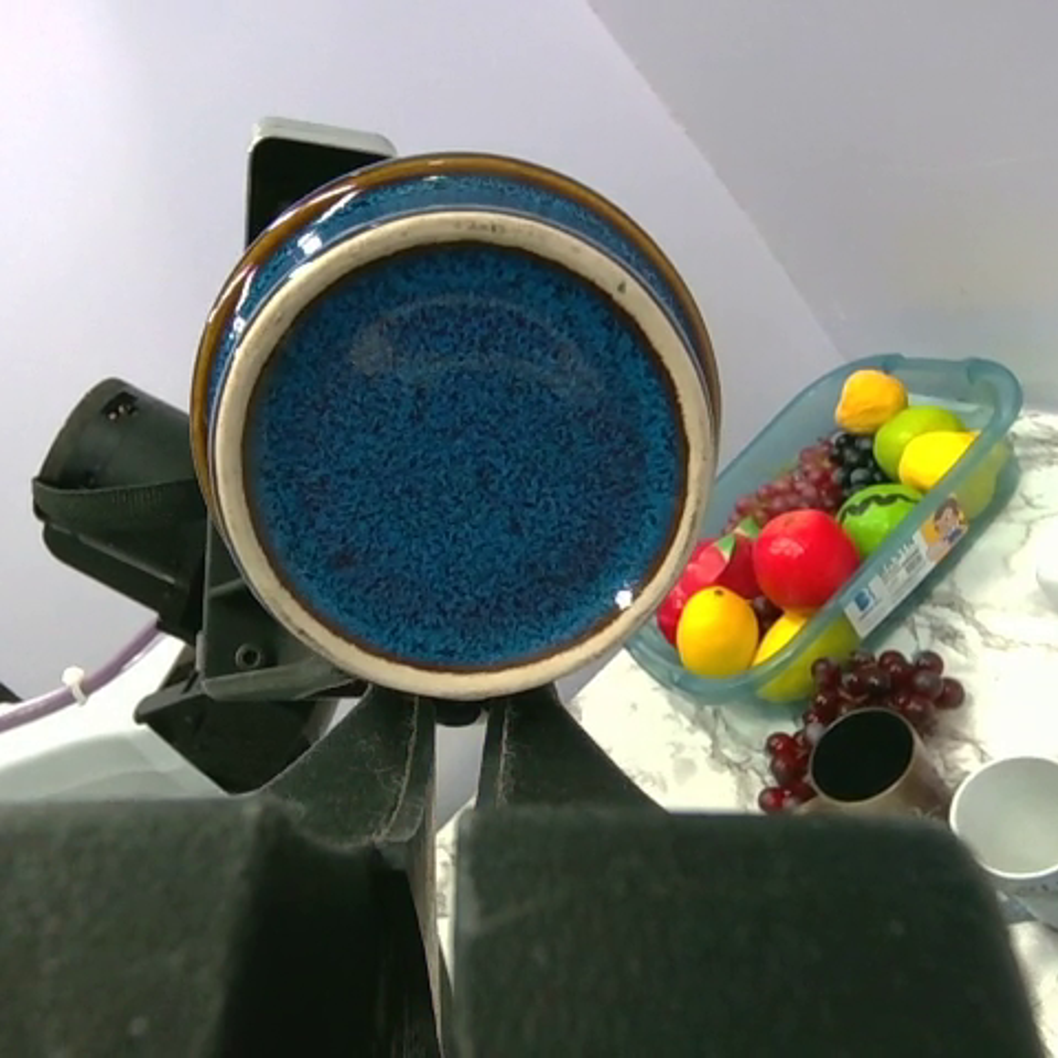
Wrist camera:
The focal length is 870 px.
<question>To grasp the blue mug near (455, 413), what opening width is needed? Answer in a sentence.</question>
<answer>The physical width of the blue mug near (455, 413) comes out to 0.06 meters.</answer>
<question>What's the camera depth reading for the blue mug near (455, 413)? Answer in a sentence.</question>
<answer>Along the camera's viewing axis, the blue mug near (455, 413) is 0.10 meters out.</answer>
